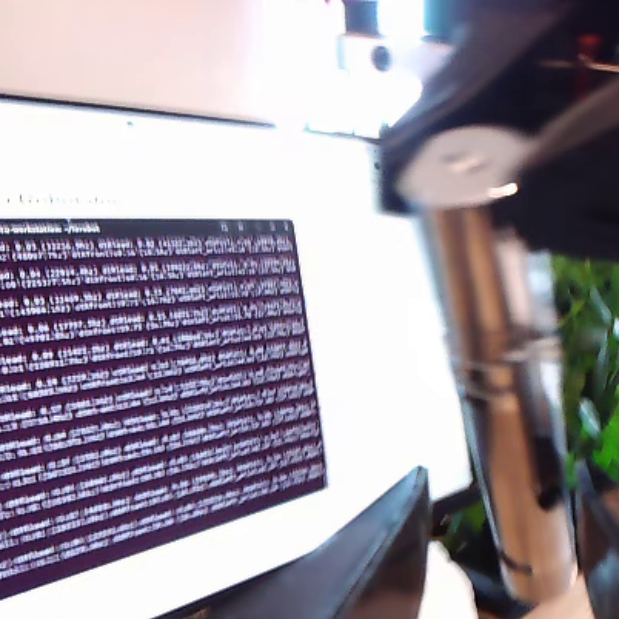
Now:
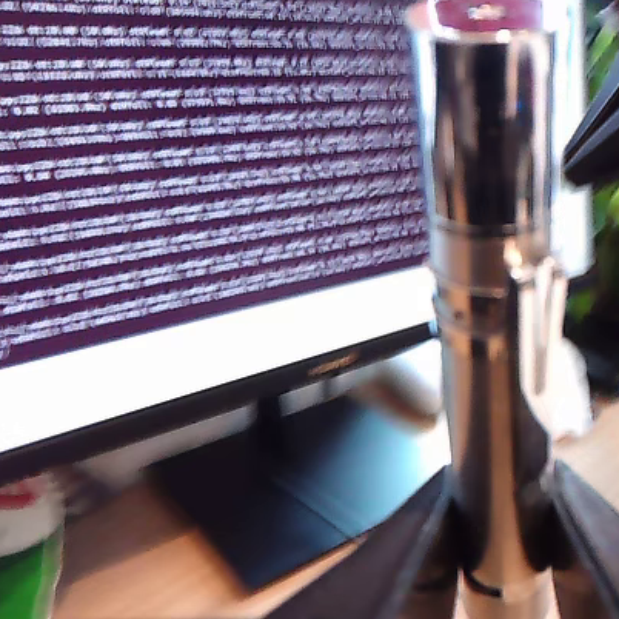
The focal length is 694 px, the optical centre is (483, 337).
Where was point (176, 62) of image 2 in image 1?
[22, 330]
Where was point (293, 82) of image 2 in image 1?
[148, 336]
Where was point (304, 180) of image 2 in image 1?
[157, 427]
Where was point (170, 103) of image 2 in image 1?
[15, 369]
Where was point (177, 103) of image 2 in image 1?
[23, 368]
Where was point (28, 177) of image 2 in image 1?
out of view
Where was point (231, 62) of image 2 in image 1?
[83, 324]
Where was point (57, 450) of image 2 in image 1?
out of view
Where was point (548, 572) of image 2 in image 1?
moved
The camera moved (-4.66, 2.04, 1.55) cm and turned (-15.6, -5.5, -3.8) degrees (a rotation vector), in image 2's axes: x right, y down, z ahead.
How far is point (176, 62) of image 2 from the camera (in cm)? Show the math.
Match in image 1: (22, 330)
Lens distortion: small
Corrected for the turn = (22, 330) rotated by (15.6, 5.5, 3.8) degrees = (102, 113)
Parallax in x = 102 − 176 = -74 px
Pixels from centre = 102 − 483 = -381 px
Depth = (focal length × move right − pixels from centre × move ahead) ÷ parallax = (694 × (-4.66) − (-381) × 1.55) ÷ (-74) = (-3234.04 − (-590.55)) ÷ (-74) = -2643.49 ÷ (-74) = 35.7 cm
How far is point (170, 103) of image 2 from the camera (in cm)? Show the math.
Match in image 1: (15, 369)
Lens distortion: small
Corrected for the turn = (15, 369) rotated by (15.6, 5.5, 3.8) degrees = (99, 152)
Parallax in x = 99 − 170 = -71 px
Pixels from centre = 99 − 483 = -384 px
Depth = (focal length × move right − pixels from centre × move ahead) ÷ parallax = (694 × (-4.66) − (-384) × 1.55) ÷ (-71) = (-3234.04 − (-595.2)) ÷ (-71) = -2638.84 ÷ (-71) = 37.2 cm
